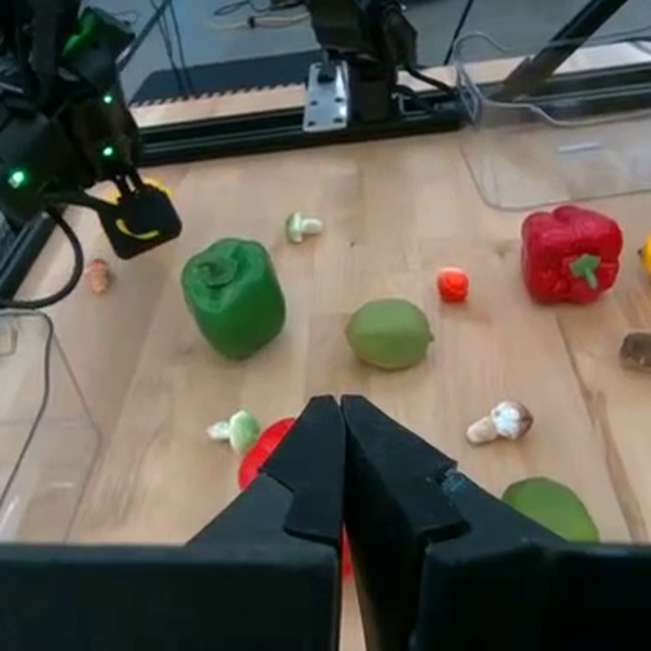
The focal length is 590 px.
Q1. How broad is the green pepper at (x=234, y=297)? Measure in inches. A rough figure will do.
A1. Around 3 in.

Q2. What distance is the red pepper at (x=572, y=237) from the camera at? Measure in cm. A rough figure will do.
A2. Around 42 cm.

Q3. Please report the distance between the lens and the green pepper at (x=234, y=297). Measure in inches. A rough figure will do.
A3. Around 17 in.

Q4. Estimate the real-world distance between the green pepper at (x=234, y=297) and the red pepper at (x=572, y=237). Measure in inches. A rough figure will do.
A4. Around 10 in.

